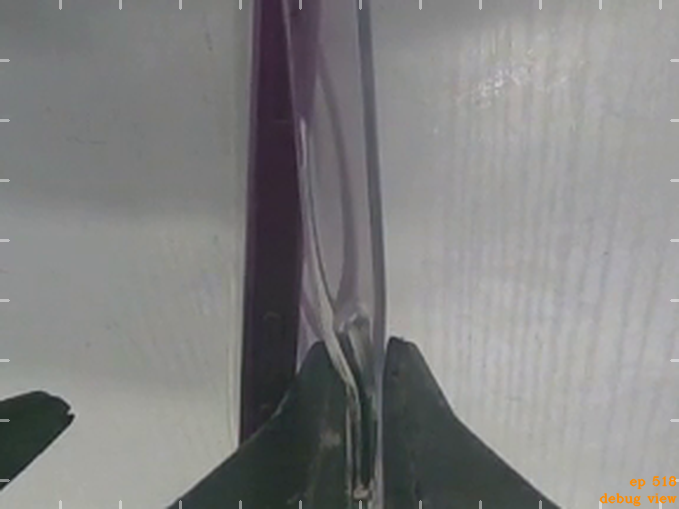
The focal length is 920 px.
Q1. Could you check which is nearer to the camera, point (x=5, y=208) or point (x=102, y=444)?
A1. Point (x=5, y=208).

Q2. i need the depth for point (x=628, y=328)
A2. 22.8 cm.

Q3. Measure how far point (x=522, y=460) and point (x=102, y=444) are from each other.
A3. 12.5 cm.

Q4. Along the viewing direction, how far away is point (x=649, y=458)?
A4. 25.4 cm.

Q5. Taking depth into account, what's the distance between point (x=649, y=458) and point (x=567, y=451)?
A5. 2.3 cm.

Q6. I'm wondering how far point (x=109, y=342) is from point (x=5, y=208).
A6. 4.7 cm.

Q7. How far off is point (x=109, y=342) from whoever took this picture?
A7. 25.6 cm.

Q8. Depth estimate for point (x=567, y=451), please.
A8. 25.6 cm.

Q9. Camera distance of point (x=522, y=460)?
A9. 26.2 cm.

